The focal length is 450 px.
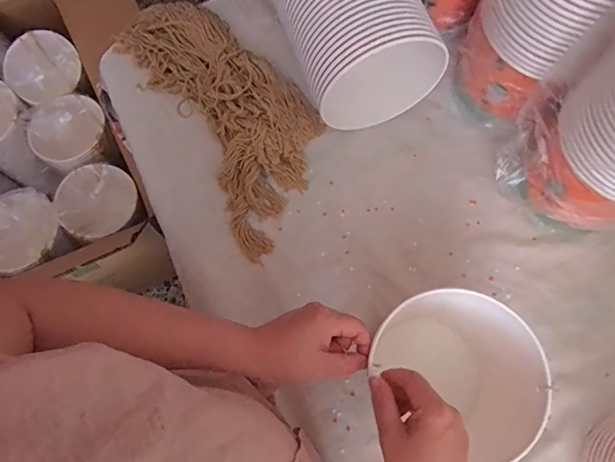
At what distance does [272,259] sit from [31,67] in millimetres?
815

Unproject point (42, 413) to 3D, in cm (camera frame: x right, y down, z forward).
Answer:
(-11.8, 8.1, 19.5)

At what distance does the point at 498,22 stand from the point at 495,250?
0.271 meters

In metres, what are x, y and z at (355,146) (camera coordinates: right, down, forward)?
(0.066, -0.118, 0.635)

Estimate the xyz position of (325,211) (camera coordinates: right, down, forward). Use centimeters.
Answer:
(2.4, -2.5, 60.1)

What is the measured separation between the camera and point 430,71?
2.013 feet

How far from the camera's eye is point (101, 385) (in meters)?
0.228

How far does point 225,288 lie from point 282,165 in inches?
7.02

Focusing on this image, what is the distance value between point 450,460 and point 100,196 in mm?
814

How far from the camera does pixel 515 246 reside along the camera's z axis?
0.596 meters

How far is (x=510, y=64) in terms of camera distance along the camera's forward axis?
0.534m

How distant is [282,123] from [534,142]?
0.309m

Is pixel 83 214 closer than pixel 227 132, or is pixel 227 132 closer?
pixel 227 132

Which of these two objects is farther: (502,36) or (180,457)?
(502,36)

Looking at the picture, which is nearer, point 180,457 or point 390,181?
point 180,457

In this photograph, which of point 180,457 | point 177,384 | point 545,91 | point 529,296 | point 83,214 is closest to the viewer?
point 180,457

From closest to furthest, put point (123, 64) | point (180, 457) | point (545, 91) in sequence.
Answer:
point (180, 457) → point (545, 91) → point (123, 64)

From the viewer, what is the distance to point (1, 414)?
18.0 cm

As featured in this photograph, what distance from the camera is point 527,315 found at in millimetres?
572

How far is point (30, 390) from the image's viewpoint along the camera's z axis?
7.64 inches

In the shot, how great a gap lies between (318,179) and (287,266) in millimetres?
127

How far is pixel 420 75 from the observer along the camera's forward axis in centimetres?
61.7

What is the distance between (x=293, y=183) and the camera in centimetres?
60.9
